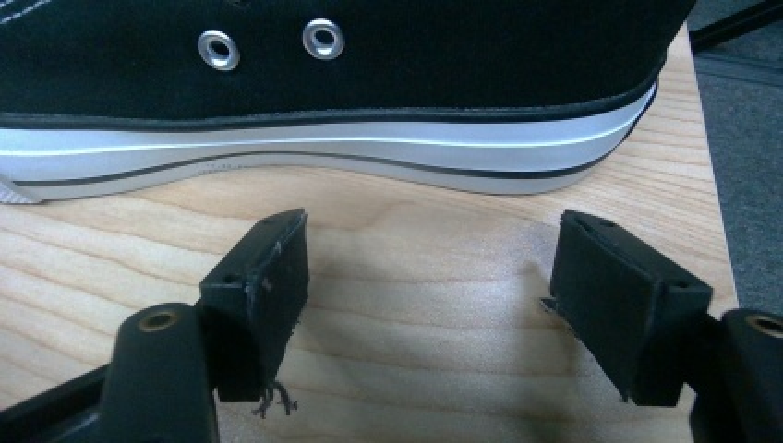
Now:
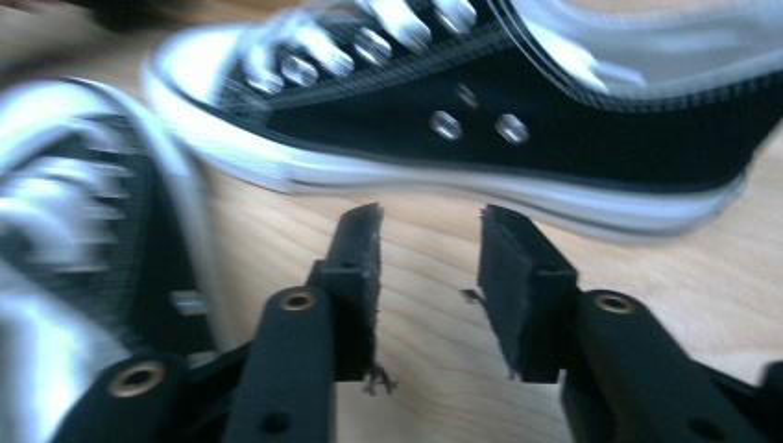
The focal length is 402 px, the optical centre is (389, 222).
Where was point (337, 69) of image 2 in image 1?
out of view
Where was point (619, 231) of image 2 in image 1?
[516, 179]
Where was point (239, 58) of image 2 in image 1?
out of view
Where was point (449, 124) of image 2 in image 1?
[226, 48]
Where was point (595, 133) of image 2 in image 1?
[454, 31]
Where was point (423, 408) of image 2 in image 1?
out of view
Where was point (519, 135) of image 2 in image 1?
[341, 51]
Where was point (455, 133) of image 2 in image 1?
[242, 64]
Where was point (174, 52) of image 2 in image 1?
out of view
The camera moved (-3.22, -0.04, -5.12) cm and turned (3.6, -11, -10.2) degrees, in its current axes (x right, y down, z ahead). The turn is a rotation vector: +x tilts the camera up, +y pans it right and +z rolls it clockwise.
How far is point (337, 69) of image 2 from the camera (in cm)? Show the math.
In image 1: out of view, so can't triangulate
Depth ≈ 14.9 cm
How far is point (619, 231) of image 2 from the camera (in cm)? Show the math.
In image 1: (516, 179)
Lens distortion: small
With the camera's turn undone = (516, 179) rotated by (-3.6, 11, 10.2) degrees = (611, 234)
Parallax in x = 611 - 619 = -8 px, too small to triangulate
Depth ≈ 15.4 cm
